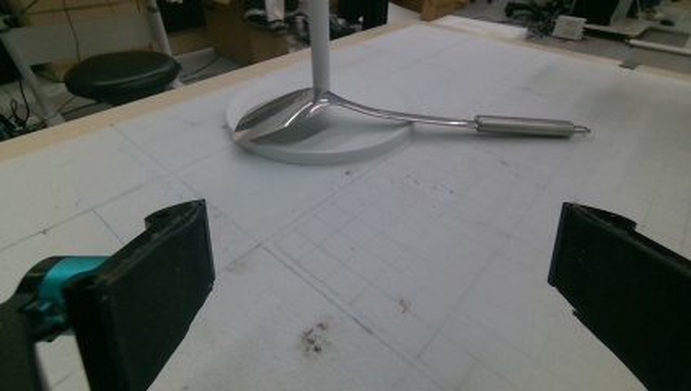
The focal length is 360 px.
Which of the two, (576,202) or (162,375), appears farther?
(576,202)

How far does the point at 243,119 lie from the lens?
1.149 ft

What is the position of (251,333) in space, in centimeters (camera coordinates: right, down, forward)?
(-5.1, 7.5, 19.3)

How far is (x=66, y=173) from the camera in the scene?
305 mm

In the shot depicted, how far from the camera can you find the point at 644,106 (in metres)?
0.43

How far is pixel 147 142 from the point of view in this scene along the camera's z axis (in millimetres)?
348

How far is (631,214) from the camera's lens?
0.897 feet

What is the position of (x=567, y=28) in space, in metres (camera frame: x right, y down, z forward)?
(1.803, -1.357, 2.846)

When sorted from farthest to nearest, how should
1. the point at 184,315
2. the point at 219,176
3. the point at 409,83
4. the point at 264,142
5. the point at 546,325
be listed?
the point at 409,83 → the point at 264,142 → the point at 219,176 → the point at 546,325 → the point at 184,315

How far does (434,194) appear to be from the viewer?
0.29 metres

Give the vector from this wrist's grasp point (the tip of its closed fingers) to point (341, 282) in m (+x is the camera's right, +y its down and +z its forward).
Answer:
(-0.012, 0.047, 0.106)

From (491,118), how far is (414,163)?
0.341 ft

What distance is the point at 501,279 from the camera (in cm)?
22.4

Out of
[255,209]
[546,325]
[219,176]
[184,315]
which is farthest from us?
[219,176]

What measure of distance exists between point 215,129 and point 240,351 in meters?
0.25

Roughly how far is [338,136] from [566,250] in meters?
0.27

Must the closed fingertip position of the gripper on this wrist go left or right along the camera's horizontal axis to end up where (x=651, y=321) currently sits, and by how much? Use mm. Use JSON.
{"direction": "right", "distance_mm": 47}

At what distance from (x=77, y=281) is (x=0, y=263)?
25.5 centimetres

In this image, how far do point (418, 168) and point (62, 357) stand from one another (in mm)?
273

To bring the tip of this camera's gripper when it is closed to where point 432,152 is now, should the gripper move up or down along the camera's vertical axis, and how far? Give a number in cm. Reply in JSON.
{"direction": "up", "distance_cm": 4.9}

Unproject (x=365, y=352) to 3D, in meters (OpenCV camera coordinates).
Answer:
(0.011, 0.082, 0.185)

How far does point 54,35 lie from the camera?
1.40 meters

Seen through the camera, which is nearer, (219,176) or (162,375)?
(162,375)

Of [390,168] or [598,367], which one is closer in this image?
[598,367]

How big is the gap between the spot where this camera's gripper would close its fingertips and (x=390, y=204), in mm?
167

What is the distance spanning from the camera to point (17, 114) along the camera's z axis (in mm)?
1556

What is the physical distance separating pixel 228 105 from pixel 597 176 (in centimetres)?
38.6
